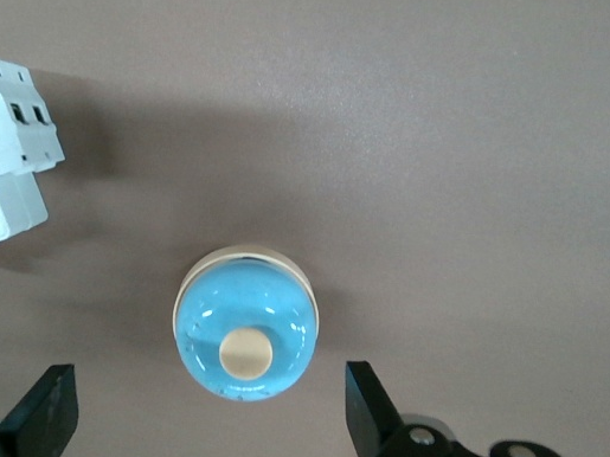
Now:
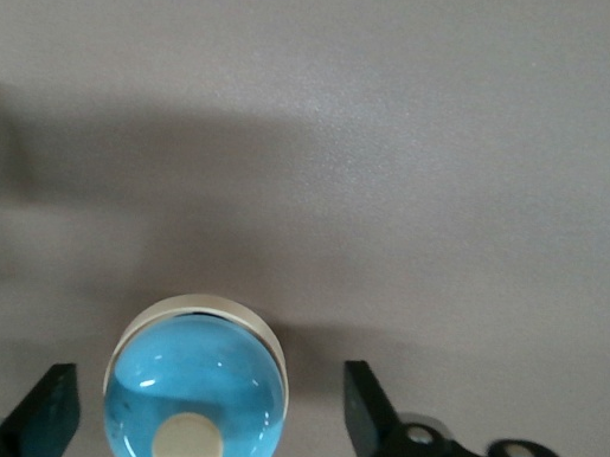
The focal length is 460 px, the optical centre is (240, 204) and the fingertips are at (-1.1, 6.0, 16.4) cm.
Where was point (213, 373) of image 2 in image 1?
[262, 300]
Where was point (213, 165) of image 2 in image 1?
[256, 140]
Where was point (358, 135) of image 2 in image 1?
[371, 114]
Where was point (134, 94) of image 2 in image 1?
[191, 85]
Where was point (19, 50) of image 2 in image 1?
[100, 52]
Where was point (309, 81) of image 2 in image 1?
[332, 71]
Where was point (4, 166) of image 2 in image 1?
[88, 145]
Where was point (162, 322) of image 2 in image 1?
[219, 265]
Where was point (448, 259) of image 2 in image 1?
[446, 213]
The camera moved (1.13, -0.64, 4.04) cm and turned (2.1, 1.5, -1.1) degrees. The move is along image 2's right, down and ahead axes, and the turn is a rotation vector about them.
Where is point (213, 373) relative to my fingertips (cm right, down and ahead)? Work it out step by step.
Match in image 1: (262, 300)
Lens distortion: small
Without the rotation = (262, 300) rotated by (-2.1, -1.5, 1.1) degrees = (248, 318)
Parallax in y = 318 - 373 = -55 px
Pixels from centre = 318 - 204 = 114 px
Depth = (focal length * move down - pixels from centre * move ahead) / parallax = (460 * (-0.64) - 114 * 4.04) / (-55) = (-294.4 - 460.56) / (-55) = -754.96 / (-55) = 13.7 cm
Right of the camera = (x - centre x) * depth / focal length = (213 - 240) * 13.7 / 460 = -0.8 cm
Down from the camera = (y - centre y) * depth / focal length = (373 - 204) * 13.7 / 460 = 5.0 cm
Offset = (right, down, depth) - fingertips = (-0.8, 5.0, 13.7) - (-1.1, 6.0, 16.4) = (0.3, -1.0, -2.7) cm
Between the fingers? maybe
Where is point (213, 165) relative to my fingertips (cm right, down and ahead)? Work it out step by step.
Match in image 1: (256, 140)
Lens distortion: small
Without the rotation = (256, 140) rotated by (-2.1, -1.5, 1.1) degrees = (245, 157)
Parallax in x = 245 - 213 = 32 px
Pixels from centre = 245 - 240 = 5 px
Depth = (focal length * move right - pixels from centre * move ahead) / parallax = (460 * 1.13 - 5 * 4.04) / 32 = (519.8 - 20.2) / 32 = 499.6 / 32 = 15.6 cm
Right of the camera = (x - centre x) * depth / focal length = (213 - 240) * 15.6 / 460 = -0.9 cm
Down from the camera = (y - centre y) * depth / focal length = (165 - 204) * 15.6 / 460 = -1.3 cm
Offset = (right, down, depth) - fingertips = (-0.9, -1.3, 15.6) - (-1.1, 6.0, 16.4) = (0.2, -7.3, -0.8) cm
Between the fingers? no
